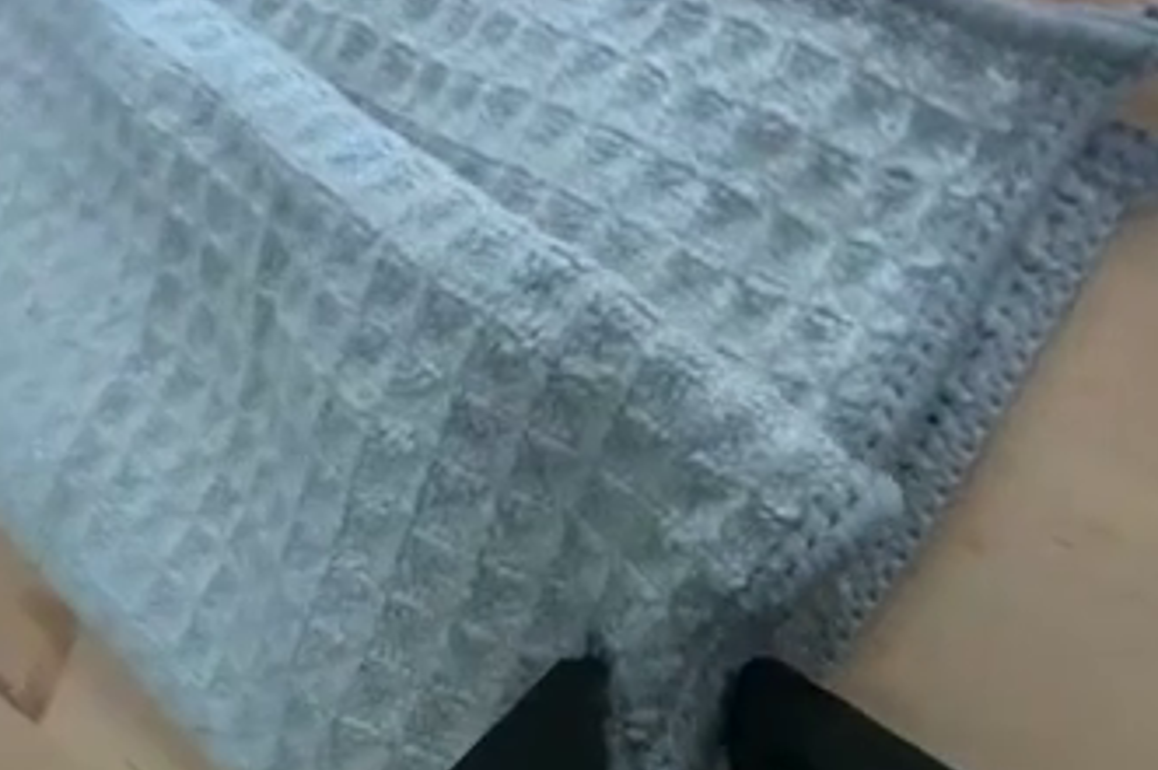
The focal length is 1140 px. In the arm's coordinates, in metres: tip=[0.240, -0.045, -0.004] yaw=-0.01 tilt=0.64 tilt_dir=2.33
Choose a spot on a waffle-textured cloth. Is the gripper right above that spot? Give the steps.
Waffle-textured cloth: at (449, 267)
Spot straight below the gripper: (686, 724)
Gap right in the image ≈ -0.020 m
Gap up in the image ≈ 0.044 m
Image right, in the arm's axes = (cos(yaw), sin(yaw)) = (cos(-0.01), sin(-0.01)) = (1.000, -0.010)
Image up, in the arm's axes = (-sin(yaw), cos(yaw)) = (0.010, 1.000)
Move = gap right × image right + gap up × image up = -0.020 × (1.000, -0.010) + 0.044 × (0.010, 1.000) = (-0.020, 0.044) m
New position = tip + move = (0.240, -0.045) + (-0.020, 0.044) = (0.220, -0.001) m
Distance to move = √((-0.020)² + 0.044²) = 0.048 m
Lined up (within 0.02 m)? 0.048 ≥ 0.02, so no
